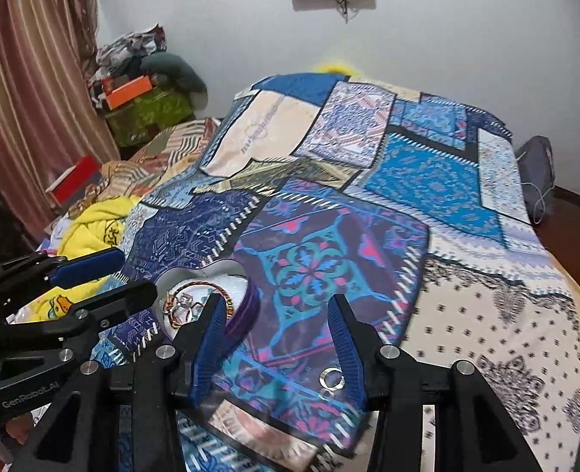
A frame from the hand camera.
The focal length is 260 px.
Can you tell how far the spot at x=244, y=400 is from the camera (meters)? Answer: Around 0.184 m
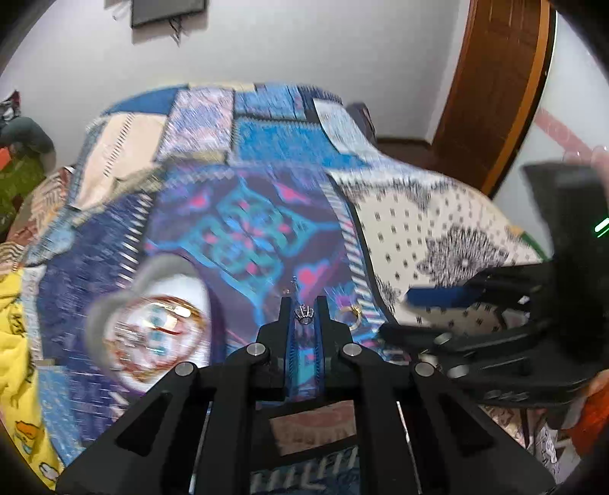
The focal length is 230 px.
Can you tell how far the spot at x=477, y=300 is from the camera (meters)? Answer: Around 0.134 m
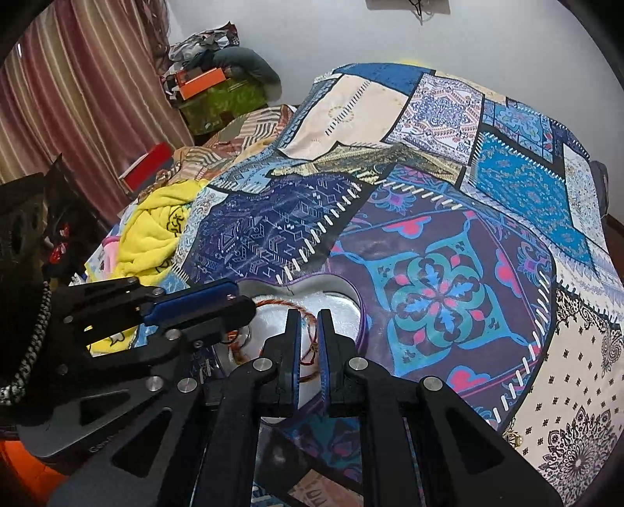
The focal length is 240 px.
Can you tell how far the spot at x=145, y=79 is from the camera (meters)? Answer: Around 1.050 m
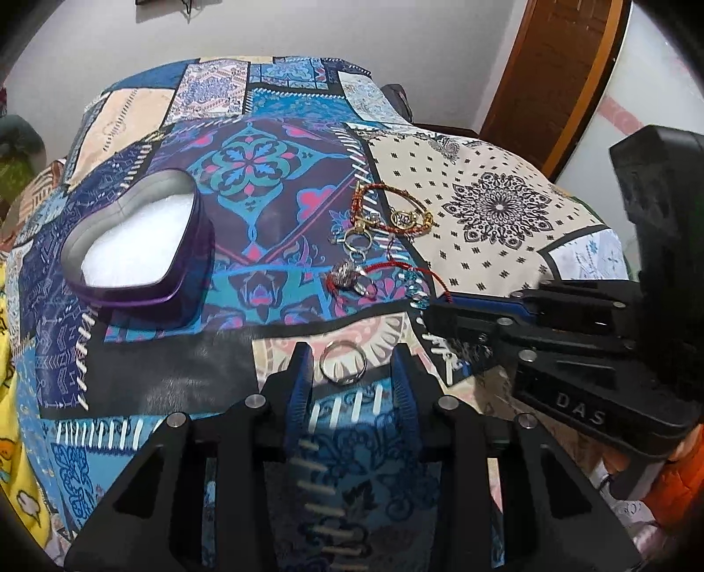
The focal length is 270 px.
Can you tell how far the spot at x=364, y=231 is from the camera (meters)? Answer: Around 0.183 m
